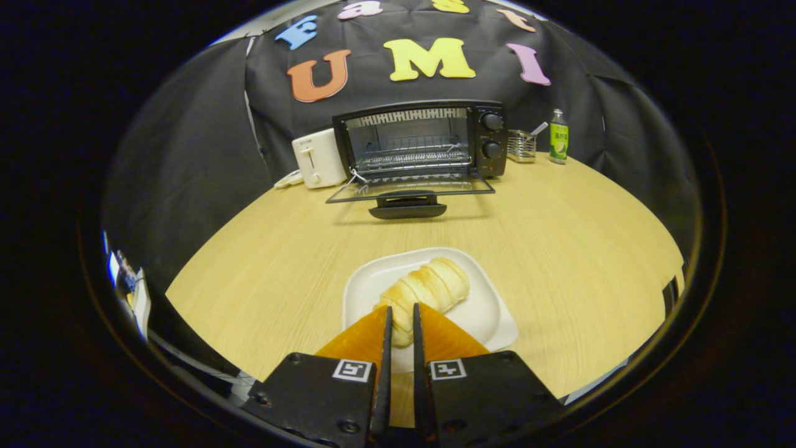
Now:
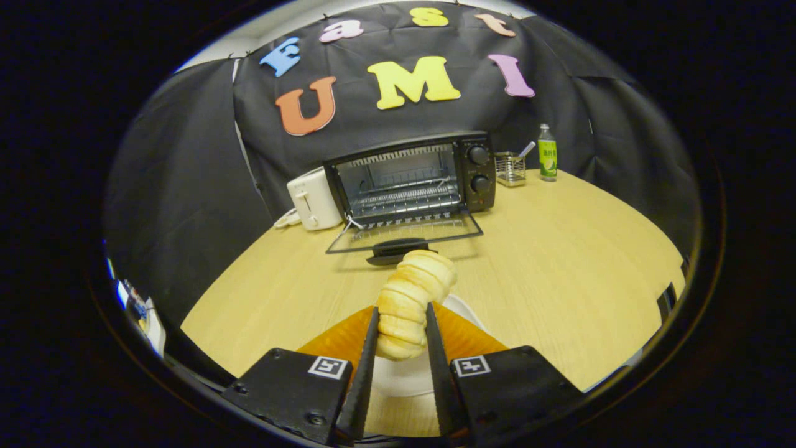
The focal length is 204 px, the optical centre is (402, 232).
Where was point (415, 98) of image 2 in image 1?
[429, 73]
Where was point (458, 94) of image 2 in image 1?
[472, 74]
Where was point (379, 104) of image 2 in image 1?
[392, 76]
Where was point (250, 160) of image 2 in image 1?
[256, 126]
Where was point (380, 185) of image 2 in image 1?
[387, 147]
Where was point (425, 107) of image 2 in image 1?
[438, 83]
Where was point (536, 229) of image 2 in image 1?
[546, 200]
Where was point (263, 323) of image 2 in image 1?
[250, 280]
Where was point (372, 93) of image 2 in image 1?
[386, 66]
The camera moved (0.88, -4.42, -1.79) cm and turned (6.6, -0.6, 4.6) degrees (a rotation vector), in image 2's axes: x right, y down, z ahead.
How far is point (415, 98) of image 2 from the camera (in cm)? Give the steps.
Match in image 1: (429, 73)
Lens distortion: too large to triangulate
Estimated depth ~ 63.5 cm
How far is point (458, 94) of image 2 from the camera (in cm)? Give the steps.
Match in image 1: (472, 74)
Lens distortion: too large to triangulate
Estimated depth ~ 61.0 cm
